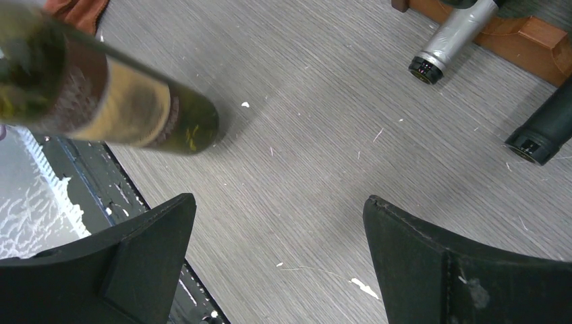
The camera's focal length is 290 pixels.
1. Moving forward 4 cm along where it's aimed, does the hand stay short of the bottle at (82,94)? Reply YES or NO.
YES
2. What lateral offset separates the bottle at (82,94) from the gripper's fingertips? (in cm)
12.7 cm to the left.
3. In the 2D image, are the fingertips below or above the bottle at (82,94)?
Below.
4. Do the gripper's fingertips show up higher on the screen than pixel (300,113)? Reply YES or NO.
NO.
